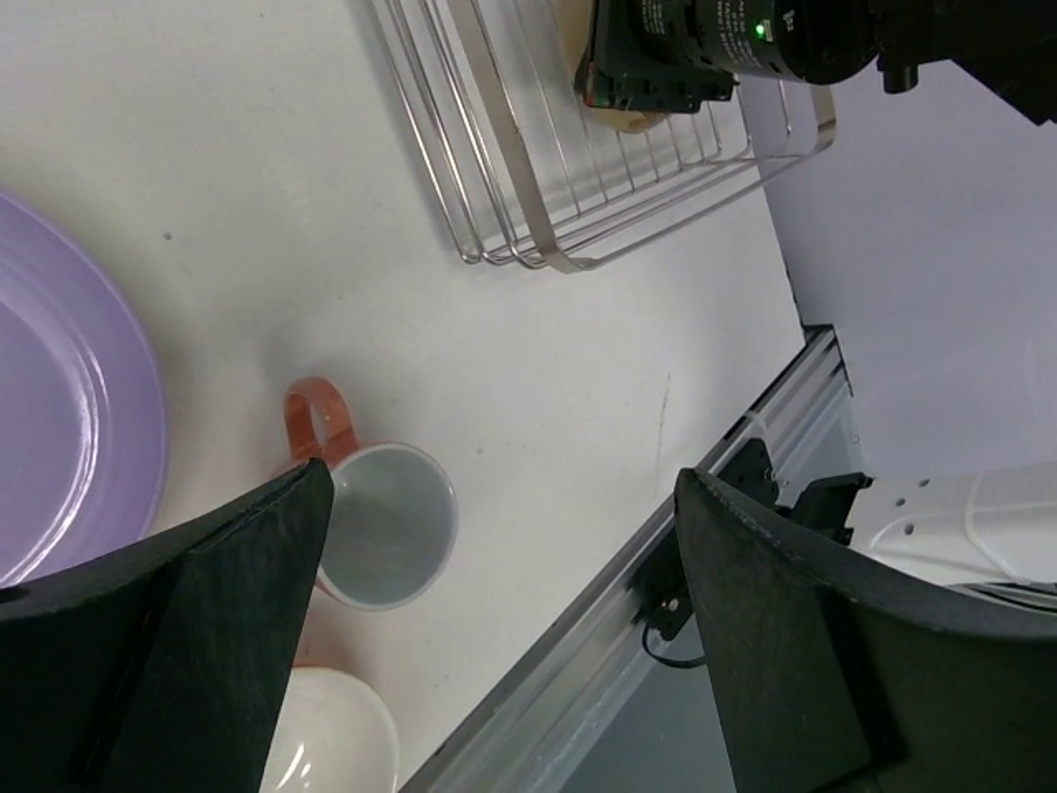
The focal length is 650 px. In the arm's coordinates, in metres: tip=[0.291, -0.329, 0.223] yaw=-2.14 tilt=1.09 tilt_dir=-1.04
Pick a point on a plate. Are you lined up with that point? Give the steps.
Plate: at (83, 403)
Spot straight below the gripper: (230, 446)
Gap right in the image ≈ -0.060 m
Gap up in the image ≈ 0.018 m
Image right, in the arm's axes = (cos(yaw), sin(yaw)) = (cos(-2.14), sin(-2.14)) = (-0.539, -0.842)
Image up, in the arm's axes = (-sin(yaw), cos(yaw)) = (0.842, -0.539)
Move = gap right × image right + gap up × image up = -0.060 × (-0.539, -0.842) + 0.018 × (0.842, -0.539) = (0.047, 0.041) m
Target = tip + move = (0.291, -0.329) + (0.047, 0.041) = (0.338, -0.288) m
Length of the move = √(0.047² + 0.041²) = 0.062 m
Lined up (within 0.02 m)? 0.062 ≥ 0.02, so no
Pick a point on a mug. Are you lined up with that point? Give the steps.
Mug: at (393, 516)
Spot straight below the gripper: (230, 446)
Gap right in the image ≈ 0.065 m
Gap up in the image ≈ -0.033 m
Image right, in the arm's axes = (cos(yaw), sin(yaw)) = (cos(-2.14), sin(-2.14)) = (-0.539, -0.842)
Image up, in the arm's axes = (-sin(yaw), cos(yaw)) = (0.842, -0.539)
Move = gap right × image right + gap up × image up = 0.065 × (-0.539, -0.842) + (-0.033) × (0.842, -0.539) = (-0.063, -0.037) m
Target = tip + move = (0.291, -0.329) + (-0.063, -0.037) = (0.228, -0.366) m
Length of the move = √((-0.063)² + (-0.037)²) = 0.073 m
Lined up (within 0.02 m)? 0.073 ≥ 0.02, so no
